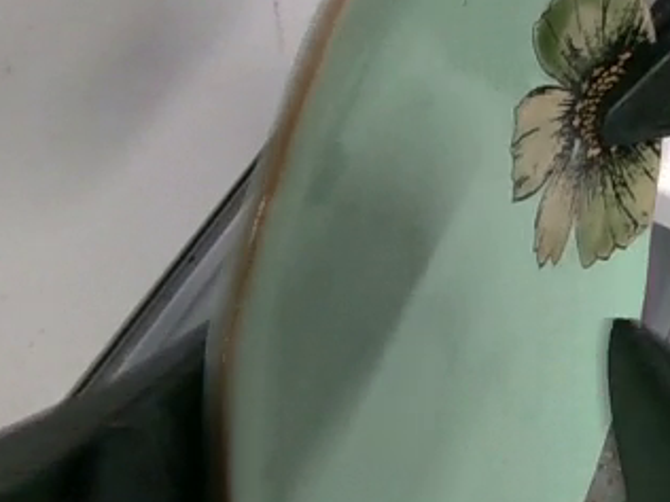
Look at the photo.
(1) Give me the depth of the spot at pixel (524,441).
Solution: Around 22.9 cm
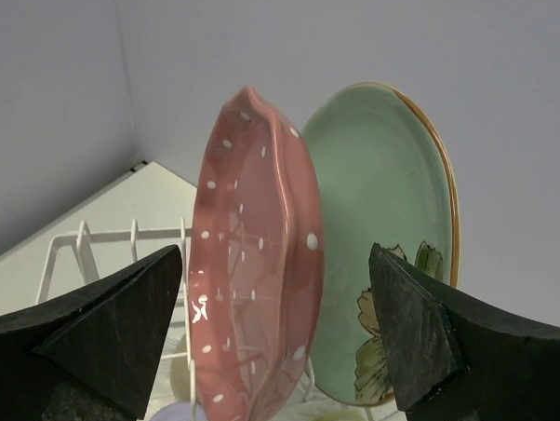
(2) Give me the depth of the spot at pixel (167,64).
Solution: Around 54.6 cm
